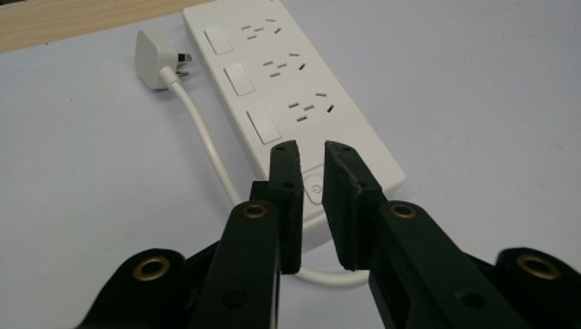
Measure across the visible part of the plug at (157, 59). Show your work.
Actual span ~ 4.1 cm
Endpoints: (136, 59), (191, 59)
Apparent span = 191 - 136 = 55 px
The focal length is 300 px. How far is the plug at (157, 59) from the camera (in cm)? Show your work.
Distance from the camera = focal length * actual span / apparent span = 300 * 4.1 / 55 = 22.4 cm
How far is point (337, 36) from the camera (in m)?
0.289
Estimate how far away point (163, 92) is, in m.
0.243
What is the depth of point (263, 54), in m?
0.236
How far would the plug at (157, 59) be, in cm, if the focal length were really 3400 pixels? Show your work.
Distance from the camera = focal length * actual span / apparent span = 3400 * 4.1 / 55 = 253.5 cm
